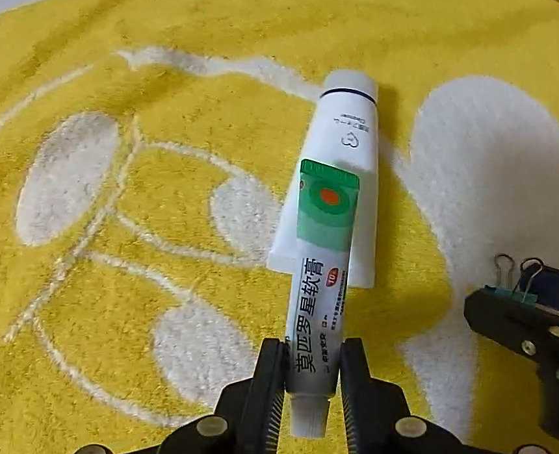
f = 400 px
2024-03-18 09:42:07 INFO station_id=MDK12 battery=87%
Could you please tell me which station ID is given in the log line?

MDK12

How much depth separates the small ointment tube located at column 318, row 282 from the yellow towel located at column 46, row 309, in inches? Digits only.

1.1

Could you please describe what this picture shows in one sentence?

A dark gripper is positioned around a small white and green tube with Chinese lettering, with a larger white tube lying behind it on a yellow and white patterned towel.

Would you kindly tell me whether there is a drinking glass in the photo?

No, there isn't.

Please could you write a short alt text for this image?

Two tubes on a yellow and white towel, with a black gripper at the nearer one.

